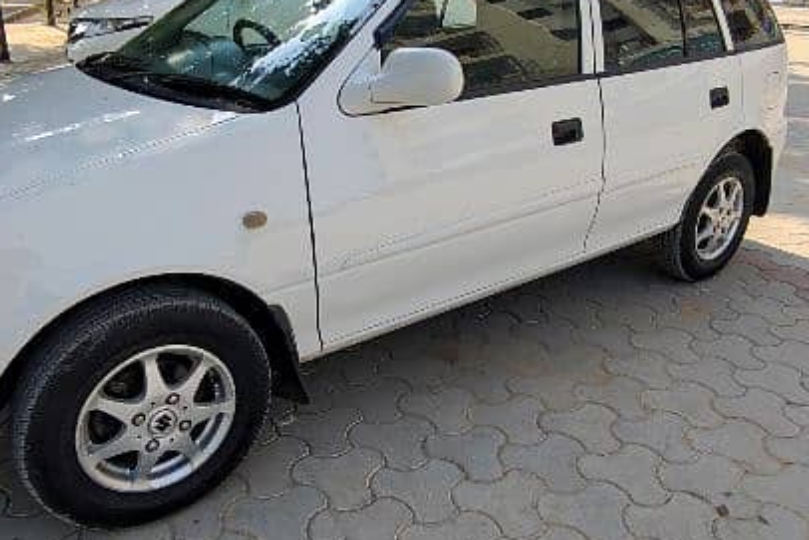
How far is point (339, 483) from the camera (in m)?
2.412
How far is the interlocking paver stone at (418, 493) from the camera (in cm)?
237.7
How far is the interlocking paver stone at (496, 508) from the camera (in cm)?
233.0
